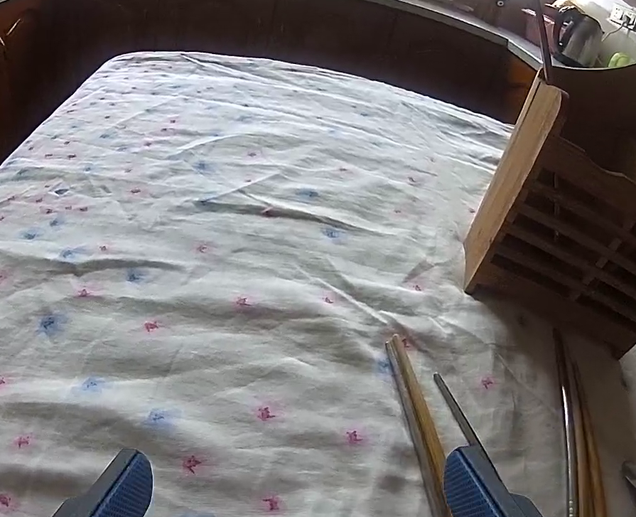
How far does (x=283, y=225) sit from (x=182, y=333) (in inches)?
4.02

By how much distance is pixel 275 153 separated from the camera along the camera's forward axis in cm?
33.8

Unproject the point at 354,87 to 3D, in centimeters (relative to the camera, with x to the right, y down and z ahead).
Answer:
(4.4, -20.1, 48.7)

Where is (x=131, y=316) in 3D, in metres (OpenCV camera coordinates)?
(-0.090, 0.026, 0.198)

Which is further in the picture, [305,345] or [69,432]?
[305,345]

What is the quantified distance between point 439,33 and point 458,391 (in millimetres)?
1285

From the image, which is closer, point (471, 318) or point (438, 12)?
point (471, 318)

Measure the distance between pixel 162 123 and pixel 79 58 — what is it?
47.85 inches

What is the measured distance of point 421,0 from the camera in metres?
1.336

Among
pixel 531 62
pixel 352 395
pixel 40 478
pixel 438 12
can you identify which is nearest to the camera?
pixel 40 478

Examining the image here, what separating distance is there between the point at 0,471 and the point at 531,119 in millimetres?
319

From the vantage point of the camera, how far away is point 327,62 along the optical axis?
50.63 inches

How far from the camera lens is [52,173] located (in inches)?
10.66

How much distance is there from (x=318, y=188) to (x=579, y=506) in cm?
26.0

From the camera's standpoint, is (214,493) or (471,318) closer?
(214,493)

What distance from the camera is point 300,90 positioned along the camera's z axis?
0.452 metres

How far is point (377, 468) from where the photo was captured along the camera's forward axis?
168 millimetres

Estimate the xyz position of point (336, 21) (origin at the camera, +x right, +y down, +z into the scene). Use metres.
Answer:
(0.063, -0.722, 1.193)

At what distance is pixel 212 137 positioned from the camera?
339 mm

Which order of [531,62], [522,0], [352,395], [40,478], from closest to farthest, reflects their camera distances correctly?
[40,478] → [352,395] → [531,62] → [522,0]

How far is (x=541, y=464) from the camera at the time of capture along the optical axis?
18.4 centimetres

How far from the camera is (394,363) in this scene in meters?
0.211

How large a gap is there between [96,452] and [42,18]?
1428mm
